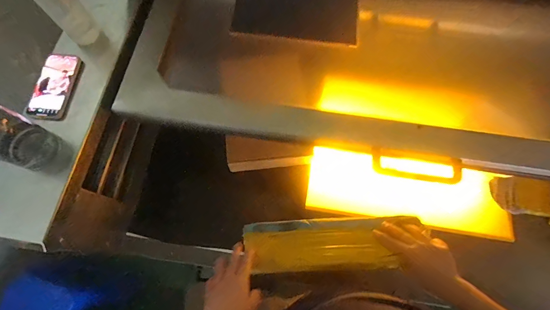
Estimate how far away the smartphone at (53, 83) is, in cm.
66.3
